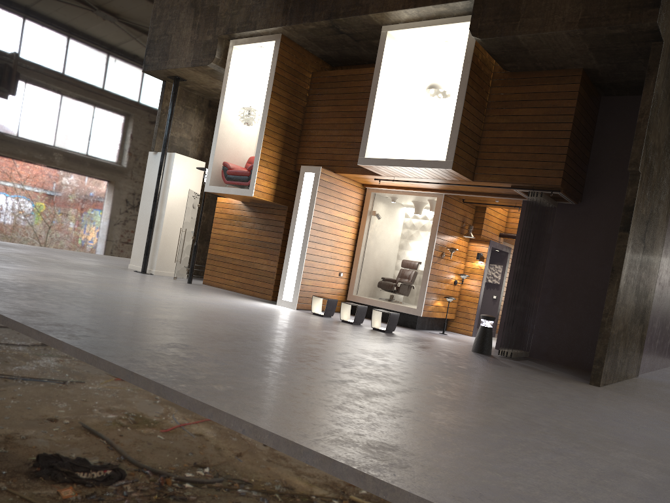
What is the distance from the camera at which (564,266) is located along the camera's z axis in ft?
36.0

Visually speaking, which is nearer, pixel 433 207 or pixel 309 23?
pixel 309 23

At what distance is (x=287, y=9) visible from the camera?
11957mm

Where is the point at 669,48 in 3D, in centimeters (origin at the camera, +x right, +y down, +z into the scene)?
(503, -349, 872)

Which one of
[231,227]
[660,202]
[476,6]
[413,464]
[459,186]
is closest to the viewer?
[413,464]

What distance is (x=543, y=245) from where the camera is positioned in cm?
1068

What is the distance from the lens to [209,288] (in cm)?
1392

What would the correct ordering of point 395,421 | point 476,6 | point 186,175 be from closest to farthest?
1. point 395,421
2. point 476,6
3. point 186,175

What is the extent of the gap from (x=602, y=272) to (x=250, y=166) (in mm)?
7477

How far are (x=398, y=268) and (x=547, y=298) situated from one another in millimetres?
4568

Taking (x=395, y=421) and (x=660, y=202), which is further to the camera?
(x=660, y=202)

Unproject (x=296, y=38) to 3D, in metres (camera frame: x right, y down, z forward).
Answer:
(-0.83, -5.22, 12.50)

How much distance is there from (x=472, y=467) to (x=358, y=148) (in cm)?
962

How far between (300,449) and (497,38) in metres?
8.01

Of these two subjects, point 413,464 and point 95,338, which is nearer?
point 413,464

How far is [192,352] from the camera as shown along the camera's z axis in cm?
566

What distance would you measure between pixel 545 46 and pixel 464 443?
741 centimetres

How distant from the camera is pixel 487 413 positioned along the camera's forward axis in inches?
208

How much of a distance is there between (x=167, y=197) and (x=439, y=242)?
282 inches

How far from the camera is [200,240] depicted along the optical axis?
55.9 feet

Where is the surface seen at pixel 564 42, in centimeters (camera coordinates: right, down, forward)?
(353, -366, 890)

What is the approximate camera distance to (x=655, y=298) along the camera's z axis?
11.8 metres

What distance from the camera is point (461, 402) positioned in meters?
5.58
